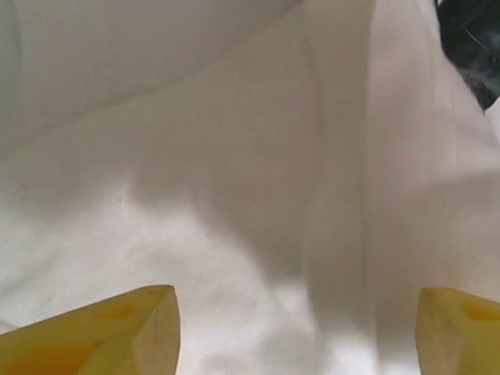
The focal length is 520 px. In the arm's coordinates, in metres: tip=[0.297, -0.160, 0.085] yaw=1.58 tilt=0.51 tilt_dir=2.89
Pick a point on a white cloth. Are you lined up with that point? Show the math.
White cloth: pixel (308, 179)
Spot straight below the gripper: (261, 236)
Gap right in the picture ≈ 0.015 m
Gap up in the picture ≈ 0.018 m
Picture right, in the arm's axes = (cos(yaw), sin(yaw)) = (cos(1.58), sin(1.58)) = (-0.009, 1.000)
Picture up, in the arm's axes = (-sin(yaw), cos(yaw)) = (-1.000, -0.009)
Move = gap right · picture right + gap up · picture up = 0.015 · (-0.009, 1.000) + 0.018 · (-1.000, -0.009) = (-0.018, 0.015) m
Target = tip + move = (0.297, -0.160) + (-0.018, 0.015) = (0.279, -0.145) m
Distance to move = √((-0.018)² + 0.015²) = 0.023 m
Lined up (within 0.02 m)? 0.023 ≥ 0.02, so no
